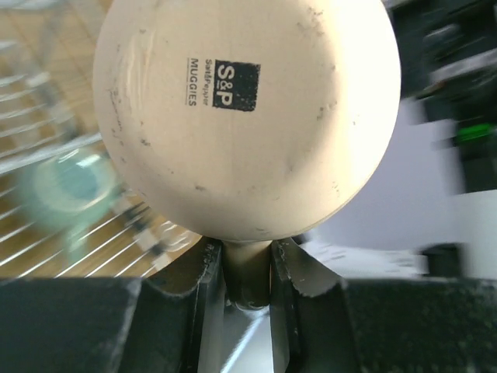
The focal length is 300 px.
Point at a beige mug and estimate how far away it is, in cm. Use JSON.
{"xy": [248, 116], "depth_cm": 7.8}
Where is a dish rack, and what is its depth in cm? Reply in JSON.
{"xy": [85, 252], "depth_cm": 42.8}
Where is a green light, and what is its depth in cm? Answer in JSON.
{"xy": [474, 134], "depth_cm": 29.4}
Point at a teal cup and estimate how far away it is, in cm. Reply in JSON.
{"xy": [66, 186], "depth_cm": 33.2}
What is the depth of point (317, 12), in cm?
7.5
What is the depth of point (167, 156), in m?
0.080
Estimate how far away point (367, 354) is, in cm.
3.4
